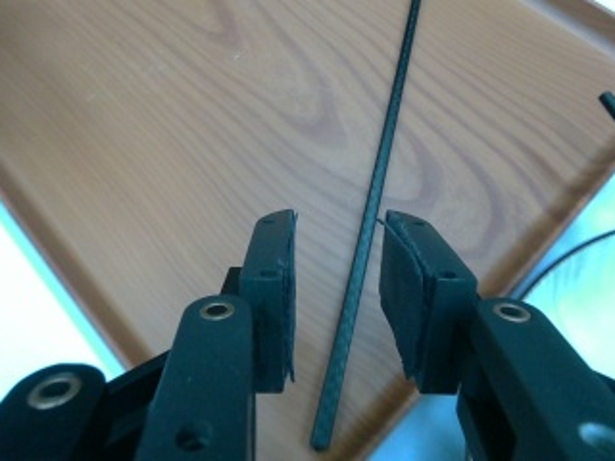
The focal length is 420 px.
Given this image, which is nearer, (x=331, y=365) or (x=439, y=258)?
(x=439, y=258)

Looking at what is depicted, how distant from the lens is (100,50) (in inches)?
7.85

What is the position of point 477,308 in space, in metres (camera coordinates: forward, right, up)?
(0.071, 0.029, -0.013)

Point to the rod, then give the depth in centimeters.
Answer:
(373, 208), 16.8 centimeters

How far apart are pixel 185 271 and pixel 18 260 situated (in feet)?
0.22

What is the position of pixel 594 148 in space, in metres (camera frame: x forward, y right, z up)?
(0.184, 0.127, 0.036)

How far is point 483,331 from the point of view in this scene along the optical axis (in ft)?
0.22

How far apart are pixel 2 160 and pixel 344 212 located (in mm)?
146

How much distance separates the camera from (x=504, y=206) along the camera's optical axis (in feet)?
0.56

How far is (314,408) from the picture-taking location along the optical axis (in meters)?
0.14

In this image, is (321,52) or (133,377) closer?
(133,377)

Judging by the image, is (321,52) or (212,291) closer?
(212,291)

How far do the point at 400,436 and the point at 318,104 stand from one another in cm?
13.8

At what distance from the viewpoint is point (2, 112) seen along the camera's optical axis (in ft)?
0.60

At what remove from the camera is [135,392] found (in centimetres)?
6.5

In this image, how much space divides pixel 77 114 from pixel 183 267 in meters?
0.09

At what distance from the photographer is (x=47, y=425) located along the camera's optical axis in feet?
0.17

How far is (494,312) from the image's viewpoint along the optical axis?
0.07 meters
